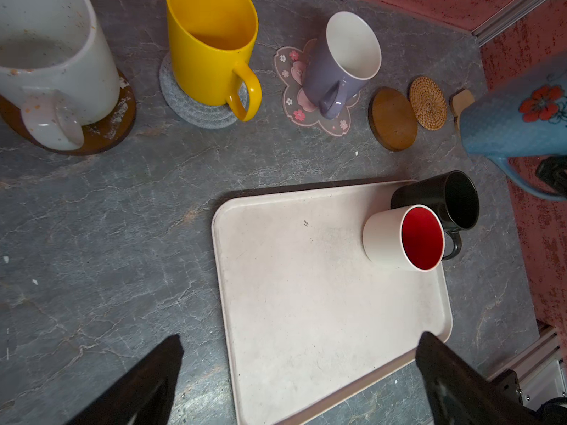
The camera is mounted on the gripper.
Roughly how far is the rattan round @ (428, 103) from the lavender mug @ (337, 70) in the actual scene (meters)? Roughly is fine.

Around 0.30 m.

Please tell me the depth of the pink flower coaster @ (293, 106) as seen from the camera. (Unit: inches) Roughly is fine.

About 14 in from the camera.

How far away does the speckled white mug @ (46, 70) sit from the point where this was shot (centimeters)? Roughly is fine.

Around 17 cm.

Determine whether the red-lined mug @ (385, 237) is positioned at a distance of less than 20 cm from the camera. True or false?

false

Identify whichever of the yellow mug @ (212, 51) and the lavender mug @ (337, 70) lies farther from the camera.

That would be the lavender mug.

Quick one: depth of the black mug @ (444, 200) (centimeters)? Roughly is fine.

Depth: 31 cm.

